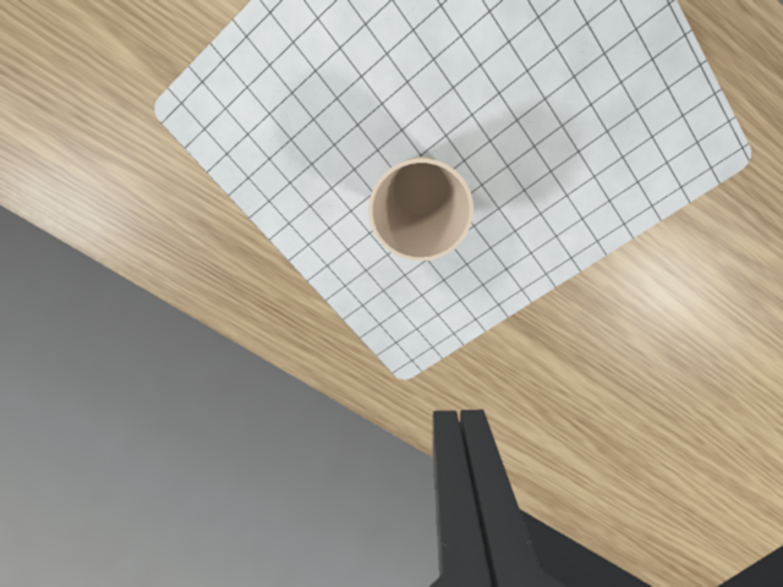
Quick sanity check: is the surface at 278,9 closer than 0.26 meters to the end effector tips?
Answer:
no
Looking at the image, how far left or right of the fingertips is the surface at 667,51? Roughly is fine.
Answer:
Relative to the jaws, the side-to-side position of the surface at 667,51 is 0.21 meters right.
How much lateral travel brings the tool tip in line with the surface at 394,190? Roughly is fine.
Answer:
Compared with the fingertips, the surface at 394,190 sits off to the side by 0.01 meters left.
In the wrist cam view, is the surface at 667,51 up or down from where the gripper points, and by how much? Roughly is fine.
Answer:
In the tool frame, the up-or-down offset from the tool line to the surface at 667,51 is 0.09 meters up.
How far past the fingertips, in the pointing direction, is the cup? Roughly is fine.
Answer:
For the fingertips to be even with the cup, the arm must advance 0.34 meters.
